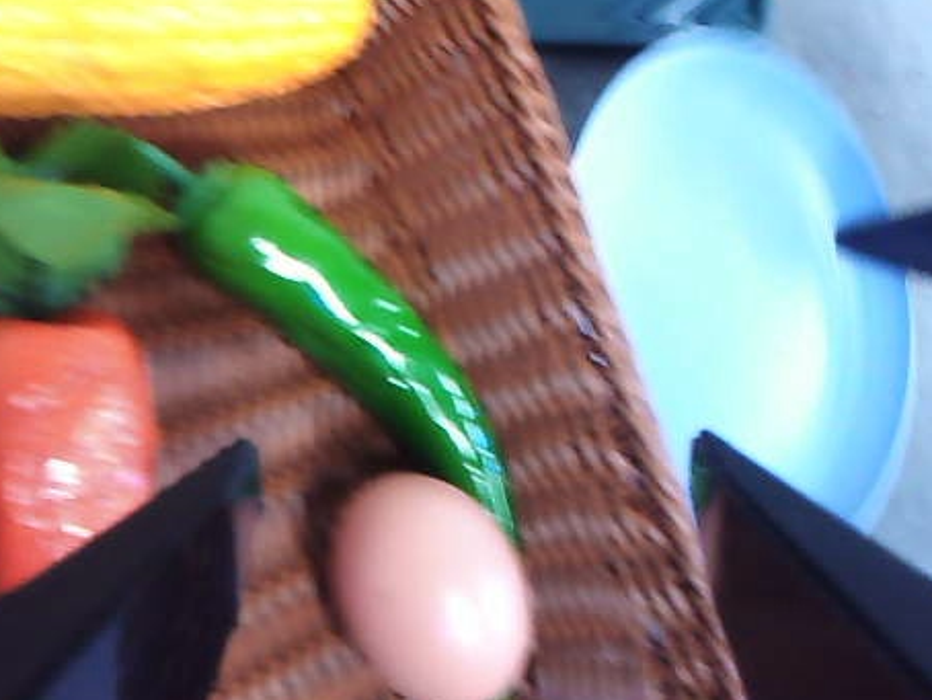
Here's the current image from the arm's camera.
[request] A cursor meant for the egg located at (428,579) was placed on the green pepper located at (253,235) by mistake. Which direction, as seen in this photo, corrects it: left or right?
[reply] right
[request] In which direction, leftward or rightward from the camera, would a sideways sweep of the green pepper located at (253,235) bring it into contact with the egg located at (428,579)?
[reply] rightward
